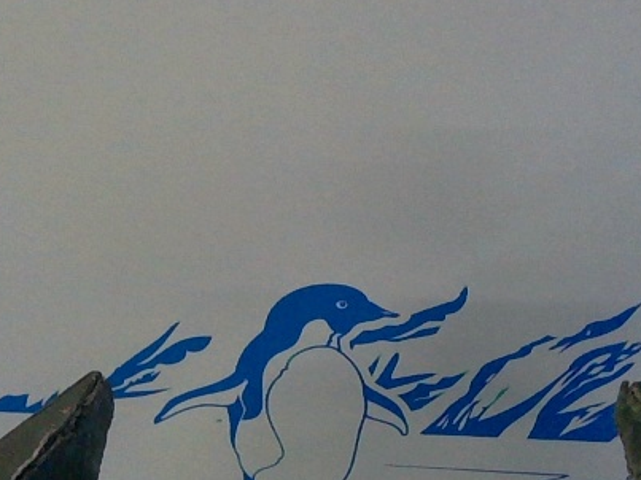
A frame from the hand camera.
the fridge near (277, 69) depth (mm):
198
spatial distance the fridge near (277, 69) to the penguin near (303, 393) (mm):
130
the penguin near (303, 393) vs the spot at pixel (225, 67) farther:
penguin near (303, 393)
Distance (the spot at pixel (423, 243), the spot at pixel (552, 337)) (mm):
65
